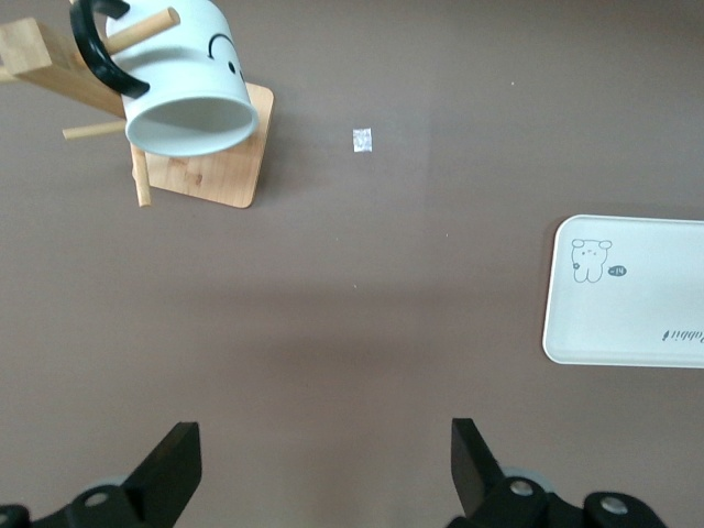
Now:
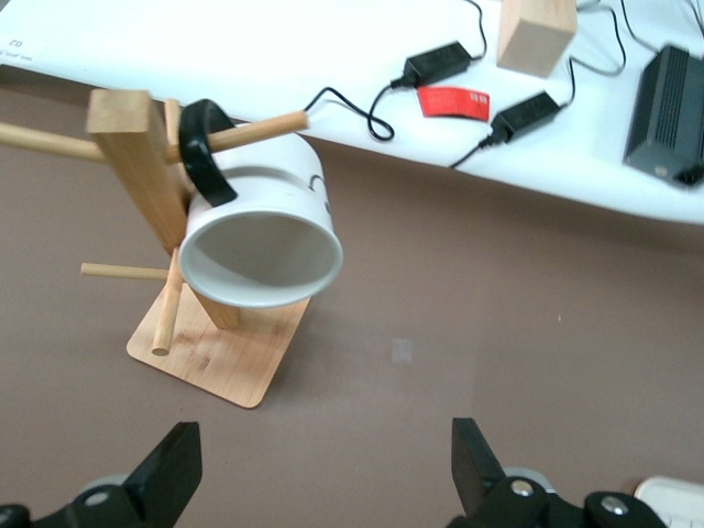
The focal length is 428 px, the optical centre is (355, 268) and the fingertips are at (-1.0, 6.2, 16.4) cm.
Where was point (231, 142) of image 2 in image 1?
[122, 45]
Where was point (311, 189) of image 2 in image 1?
[211, 58]
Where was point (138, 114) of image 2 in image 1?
[38, 47]
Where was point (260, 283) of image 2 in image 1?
[205, 132]
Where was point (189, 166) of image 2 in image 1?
[99, 72]
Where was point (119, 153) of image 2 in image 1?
[40, 78]
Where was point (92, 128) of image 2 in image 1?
[11, 69]
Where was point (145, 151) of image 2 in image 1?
[59, 73]
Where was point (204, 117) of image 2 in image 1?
[92, 16]
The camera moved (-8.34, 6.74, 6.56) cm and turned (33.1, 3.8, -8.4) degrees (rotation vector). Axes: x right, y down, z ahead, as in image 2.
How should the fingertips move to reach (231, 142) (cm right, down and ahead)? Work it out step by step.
In image 1: (122, 45)
Lens distortion: small
With the camera's turn undone = (122, 45) rotated by (-33.1, -3.8, 8.4) degrees = (132, 277)
Parallax in y = 277 - 142 = 135 px
Pixels from centre = 277 - 268 = 9 px
Depth = (focal length · move down - pixels from centre · move ahead) / parallax = (428 · 6.74 - 9 · 6.56) / 135 = (2884.72 - 59.04) / 135 = 2825.68 / 135 = 20.9 cm
Right of the camera = (x - centre x) · depth / focal length = (231 - 355) · 20.9 / 428 = -6.1 cm
Down from the camera = (y - centre y) · depth / focal length = (142 - 268) · 20.9 / 428 = -6.2 cm
From the fingertips = (right, down, depth) - fingertips = (-6.1, -6.2, 20.9) - (-1.0, 6.2, 16.4) = (-5.1, -12.4, 4.5) cm
If I closed now, would that point be between the fingertips? no
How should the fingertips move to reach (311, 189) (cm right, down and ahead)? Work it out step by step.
In image 1: (211, 58)
Lens distortion: small
With the camera's turn undone = (211, 58) rotated by (-33.1, -3.8, 8.4) degrees = (208, 299)
Parallax in y = 299 - 189 = 110 px
Pixels from centre = 299 - 268 = 31 px
Depth = (focal length · move down - pixels from centre · move ahead) / parallax = (428 · 6.74 - 31 · 6.56) / 110 = (2884.72 - 203.36) / 110 = 2681.36 / 110 = 24.4 cm
Right of the camera = (x - centre x) · depth / focal length = (311 - 355) · 24.4 / 428 = -2.5 cm
Down from the camera = (y - centre y) · depth / focal length = (189 - 268) · 24.4 / 428 = -4.5 cm
From the fingertips = (right, down, depth) - fingertips = (-2.5, -4.5, 24.4) - (-1.0, 6.2, 16.4) = (-1.5, -10.7, 8.0) cm
If I closed now, would that point be between the fingertips? no
